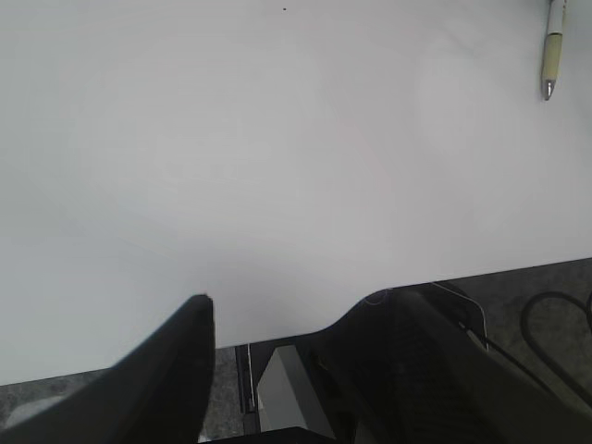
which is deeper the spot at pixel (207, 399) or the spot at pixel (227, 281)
the spot at pixel (227, 281)
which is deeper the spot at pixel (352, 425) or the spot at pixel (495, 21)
the spot at pixel (352, 425)
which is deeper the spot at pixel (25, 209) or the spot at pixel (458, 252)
the spot at pixel (458, 252)
